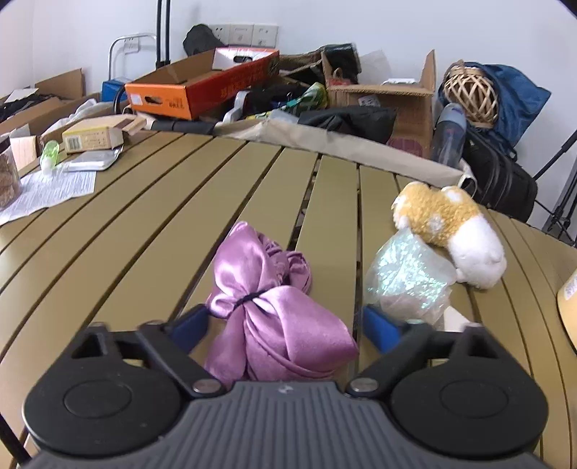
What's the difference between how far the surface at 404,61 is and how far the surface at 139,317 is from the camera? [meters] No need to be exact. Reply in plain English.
Roughly 0.53 m farther from the camera.

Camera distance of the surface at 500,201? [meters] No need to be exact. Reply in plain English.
0.36 m.

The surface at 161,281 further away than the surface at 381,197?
no

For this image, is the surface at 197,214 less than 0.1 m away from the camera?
no

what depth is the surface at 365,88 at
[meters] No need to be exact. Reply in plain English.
Estimated at 0.45 m.

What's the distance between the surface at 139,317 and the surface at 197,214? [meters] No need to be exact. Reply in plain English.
About 0.12 m.

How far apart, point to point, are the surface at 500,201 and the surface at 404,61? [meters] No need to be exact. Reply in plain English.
Roughly 0.63 m in a straight line.

